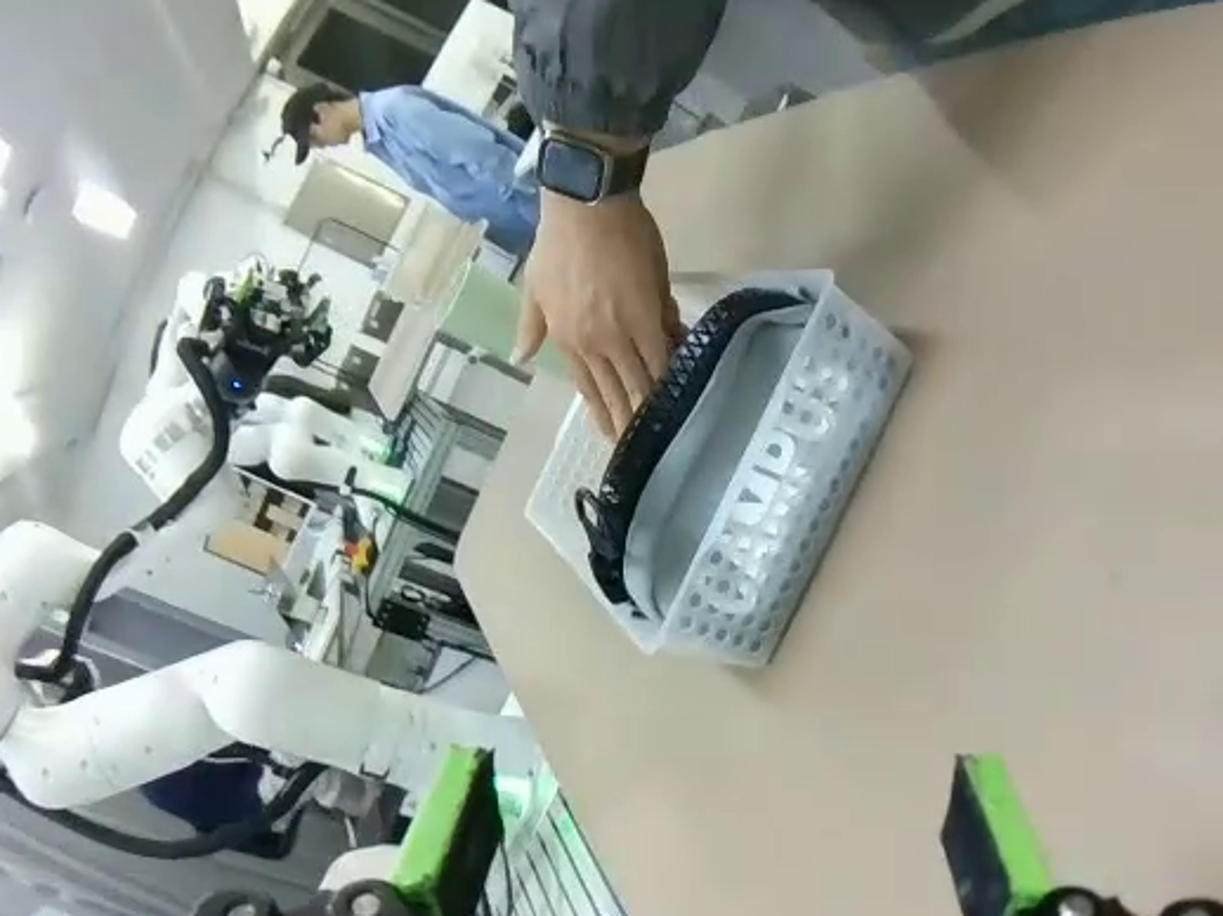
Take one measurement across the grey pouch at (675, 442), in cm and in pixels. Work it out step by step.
Physical size ≈ 17.7 cm
Opposite edges: (604, 591), (750, 289)
Size in pixels = √((750 - 604)² + (591 - 289)²) = 335 px
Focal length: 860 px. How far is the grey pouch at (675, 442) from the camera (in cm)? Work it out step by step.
Distance from the camera = focal length × physical size / size in pixels = 860 × 17.7 / 335 = 45.4 cm
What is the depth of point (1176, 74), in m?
0.340
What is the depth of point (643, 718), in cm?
54.4
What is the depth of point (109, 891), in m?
2.640
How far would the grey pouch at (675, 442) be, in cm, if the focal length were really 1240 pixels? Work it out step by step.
Distance from the camera = focal length × physical size / size in pixels = 1240 × 17.7 / 335 = 65.5 cm
